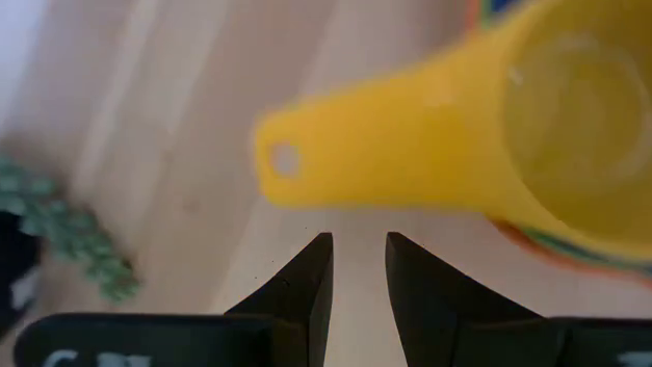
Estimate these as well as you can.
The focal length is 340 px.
Operator: What's the range from the camera to the spot at pixel (194, 191)? Report lengths in cm. Round it.
Robot: 16 centimetres
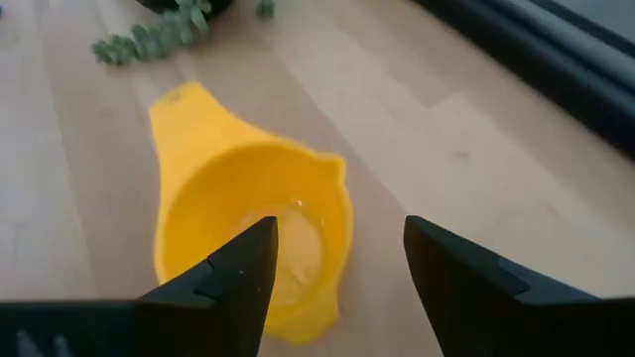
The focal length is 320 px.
Operator: What's the range from the camera to the spot at pixel (126, 197)? Report lengths in cm. Round it.
Robot: 17 centimetres
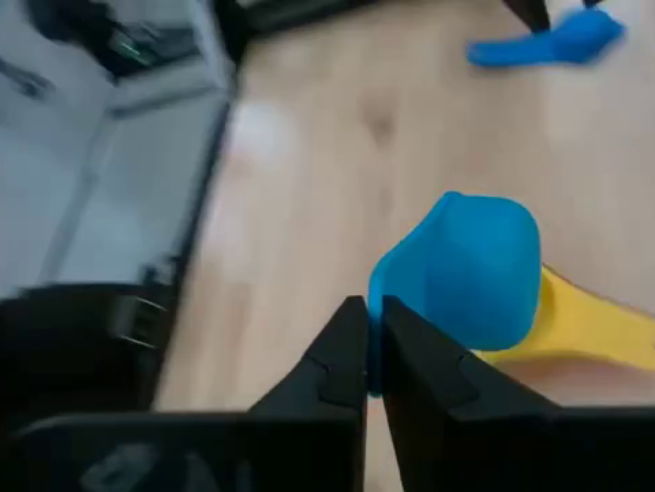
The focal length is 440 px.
Operator: What's the range from the camera to the spot at pixel (71, 26)? Report lengths in cm. Round it.
Robot: 66 centimetres
